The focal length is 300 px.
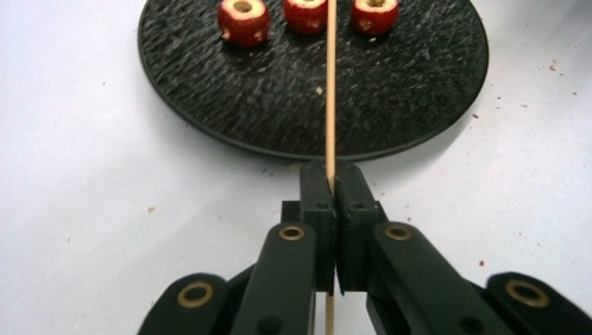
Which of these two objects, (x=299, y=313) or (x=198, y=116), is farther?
(x=198, y=116)

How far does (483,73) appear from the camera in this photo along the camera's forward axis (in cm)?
16.6

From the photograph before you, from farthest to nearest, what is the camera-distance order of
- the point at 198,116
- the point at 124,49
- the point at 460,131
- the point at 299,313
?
the point at 124,49 → the point at 460,131 → the point at 198,116 → the point at 299,313

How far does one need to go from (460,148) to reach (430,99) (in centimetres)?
3.3

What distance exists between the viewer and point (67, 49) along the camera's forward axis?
0.196m

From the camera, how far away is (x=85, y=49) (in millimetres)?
196

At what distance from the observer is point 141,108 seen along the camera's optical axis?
175 millimetres

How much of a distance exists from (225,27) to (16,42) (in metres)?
0.143

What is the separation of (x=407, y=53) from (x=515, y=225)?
114 millimetres

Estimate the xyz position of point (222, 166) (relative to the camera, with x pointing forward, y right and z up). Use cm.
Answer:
(15.8, -3.8, 0.0)

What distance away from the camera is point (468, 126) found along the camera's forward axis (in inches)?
6.93

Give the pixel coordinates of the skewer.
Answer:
(331,91)

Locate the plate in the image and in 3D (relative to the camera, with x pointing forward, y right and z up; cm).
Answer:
(279, 105), at (16.3, -0.9, 3.4)

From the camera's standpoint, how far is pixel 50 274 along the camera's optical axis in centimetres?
13.1

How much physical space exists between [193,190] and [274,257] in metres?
0.100

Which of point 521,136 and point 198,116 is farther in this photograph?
point 521,136

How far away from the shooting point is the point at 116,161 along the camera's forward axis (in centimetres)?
15.8

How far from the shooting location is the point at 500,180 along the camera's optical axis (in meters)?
0.159

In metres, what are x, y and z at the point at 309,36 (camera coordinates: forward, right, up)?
(0.196, 0.008, 0.085)
